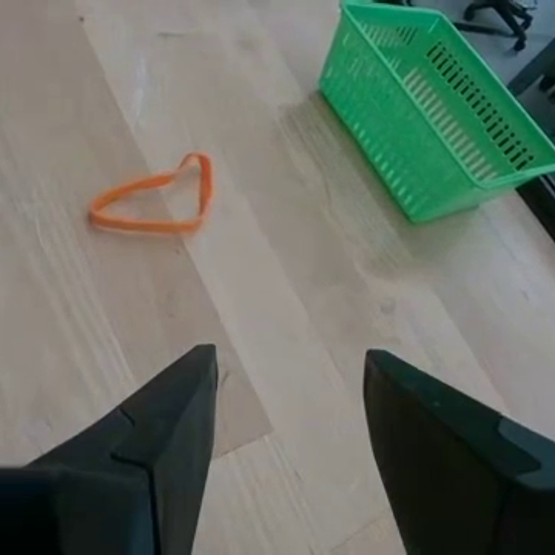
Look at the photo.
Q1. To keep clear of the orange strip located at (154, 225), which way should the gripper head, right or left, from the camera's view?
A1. Right.

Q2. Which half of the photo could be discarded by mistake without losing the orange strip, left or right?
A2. Right.

